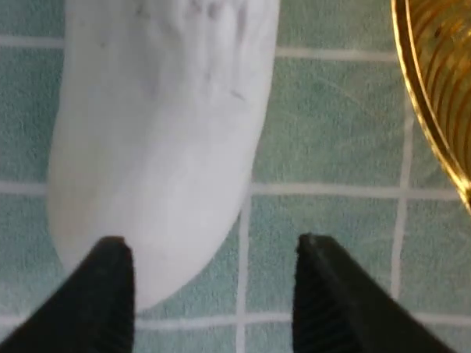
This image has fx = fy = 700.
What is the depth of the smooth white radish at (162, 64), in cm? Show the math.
Real size ~ 4.8 cm
Endpoints: (64, 56), (272, 73)
Size in pixels = sqrt((272 - 64)**2 + (73 - 56)**2) = 209 px
Depth = focal length * real size / size in pixels = 700 * 4.8 / 209 = 16.1 cm
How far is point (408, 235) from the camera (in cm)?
21.8
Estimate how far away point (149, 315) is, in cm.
21.0
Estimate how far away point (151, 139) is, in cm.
15.3
